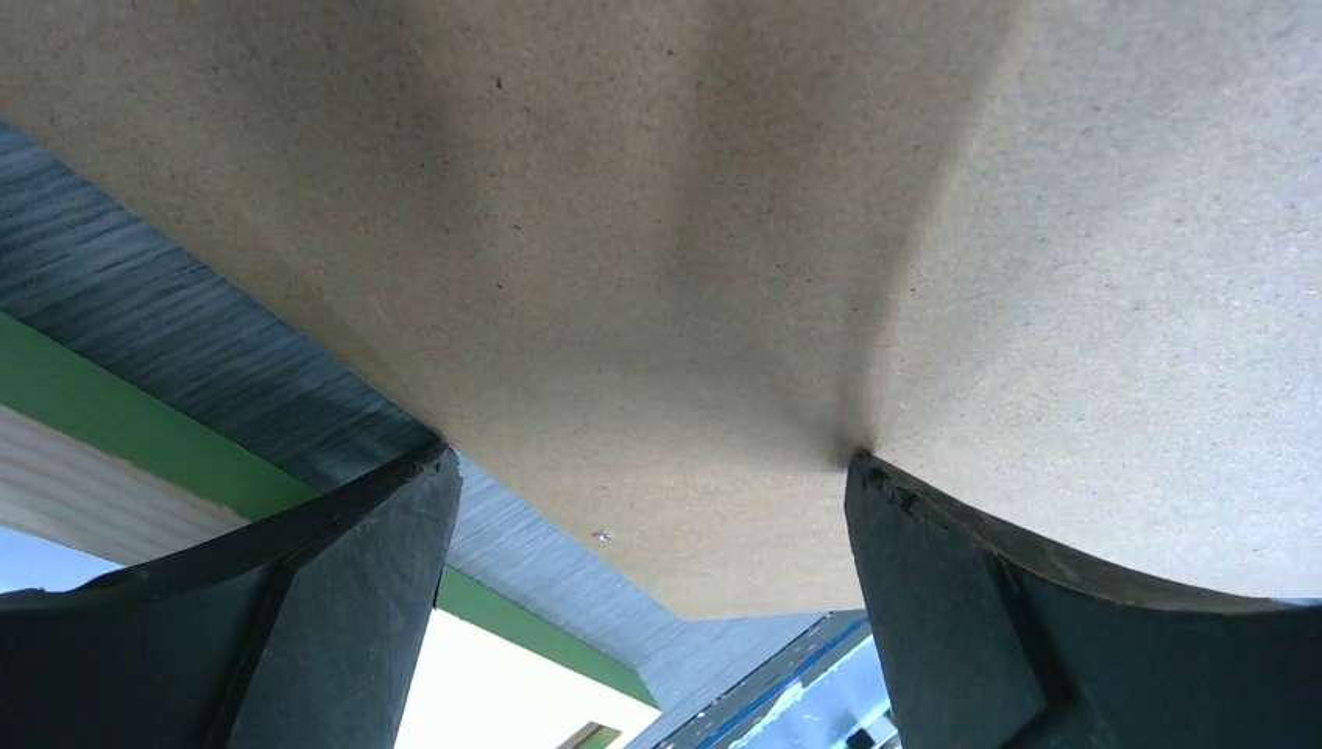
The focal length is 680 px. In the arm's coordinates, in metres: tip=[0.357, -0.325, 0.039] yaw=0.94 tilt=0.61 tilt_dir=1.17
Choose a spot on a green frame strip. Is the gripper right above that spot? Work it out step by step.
Green frame strip: pixel (56, 389)
Spot straight below the gripper: (645, 457)
Offset right in the picture ≈ -0.084 m
Offset up in the picture ≈ 0.052 m
Picture right, in the arm's axes = (cos(yaw), sin(yaw)) = (cos(0.94), sin(0.94)) = (0.590, 0.808)
Picture up, in the arm's axes = (-sin(yaw), cos(yaw)) = (-0.808, 0.590)
Move = offset right · picture right + offset up · picture up = -0.084 · (0.590, 0.808) + 0.052 · (-0.808, 0.590) = (-0.092, -0.037) m
Target = tip + move = (0.357, -0.325) + (-0.092, -0.037) = (0.265, -0.362) m
Distance to move = √((-0.092)² + (-0.037)²) = 0.099 m
Lined up (within 0.02 m)? 0.099 ≥ 0.02, so no
